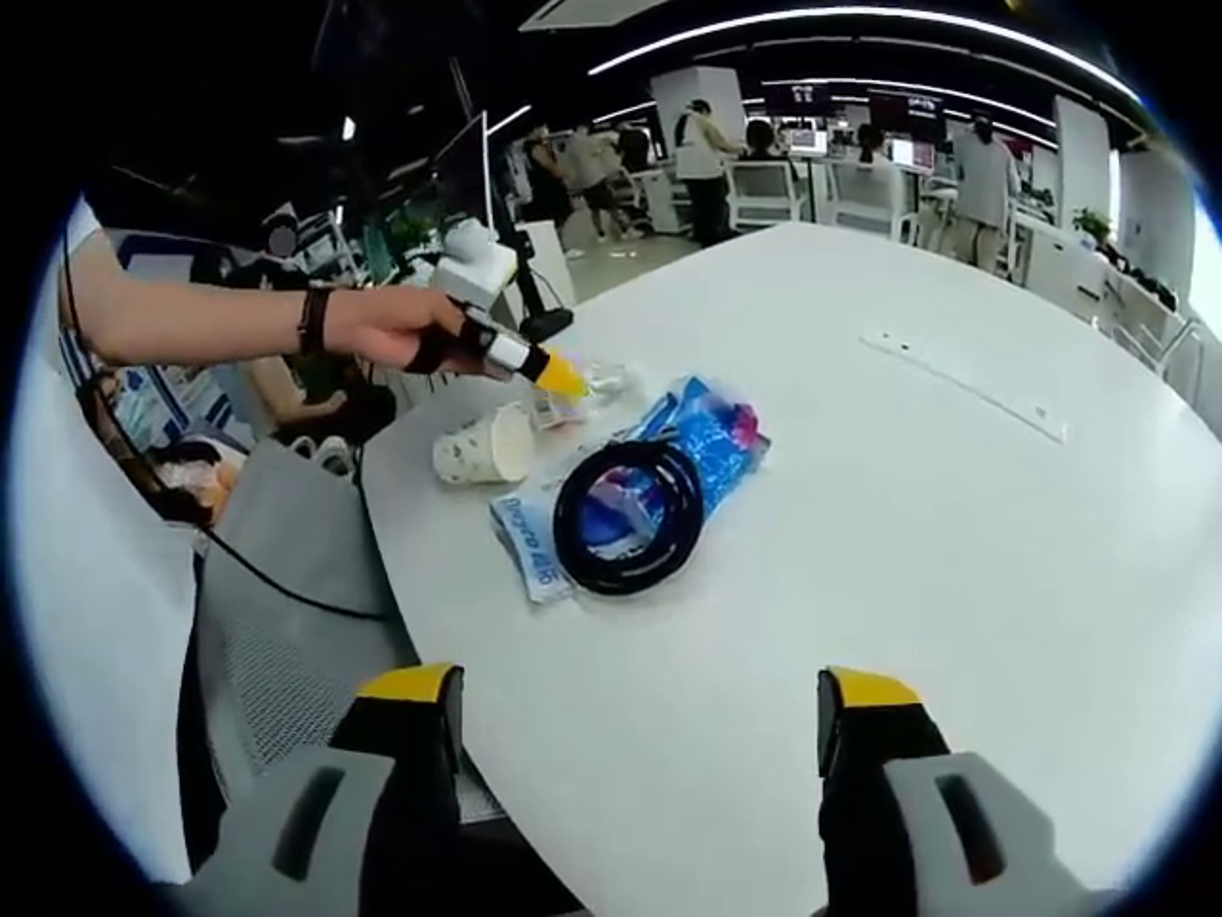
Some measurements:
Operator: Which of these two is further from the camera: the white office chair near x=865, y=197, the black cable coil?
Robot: white office chair
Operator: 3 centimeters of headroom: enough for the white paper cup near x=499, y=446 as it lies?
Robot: no
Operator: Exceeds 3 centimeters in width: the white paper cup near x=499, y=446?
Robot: yes
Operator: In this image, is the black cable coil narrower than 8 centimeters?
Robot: no
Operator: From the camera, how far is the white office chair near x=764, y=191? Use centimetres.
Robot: 214.3
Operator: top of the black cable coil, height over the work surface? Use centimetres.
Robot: 5.4
